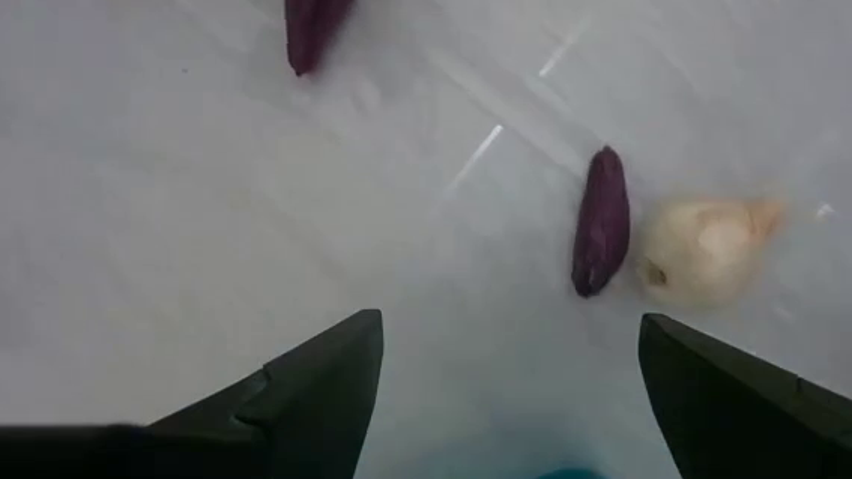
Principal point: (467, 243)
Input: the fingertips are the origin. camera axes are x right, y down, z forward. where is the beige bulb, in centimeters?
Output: (6.7, -2.1, 5.0)
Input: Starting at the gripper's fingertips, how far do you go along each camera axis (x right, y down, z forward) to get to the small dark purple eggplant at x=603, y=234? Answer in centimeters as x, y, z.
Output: (4.1, -2.2, 7.7)
